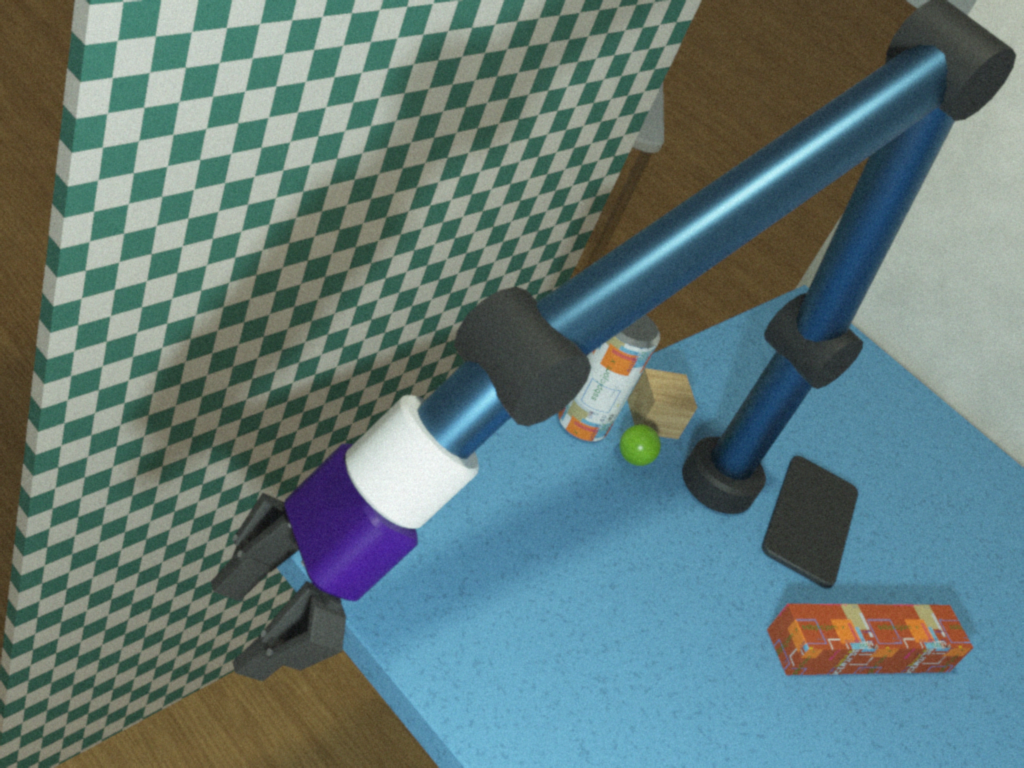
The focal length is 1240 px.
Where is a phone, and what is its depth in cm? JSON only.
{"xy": [811, 521], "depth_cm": 121.0}
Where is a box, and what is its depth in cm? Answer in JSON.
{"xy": [868, 639], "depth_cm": 107.1}
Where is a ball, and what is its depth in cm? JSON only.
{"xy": [640, 445], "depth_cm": 116.8}
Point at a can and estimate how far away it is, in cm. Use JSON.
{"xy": [610, 381], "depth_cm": 113.9}
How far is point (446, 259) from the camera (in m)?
1.55
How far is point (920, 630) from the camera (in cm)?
110.1
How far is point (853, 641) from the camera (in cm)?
106.3
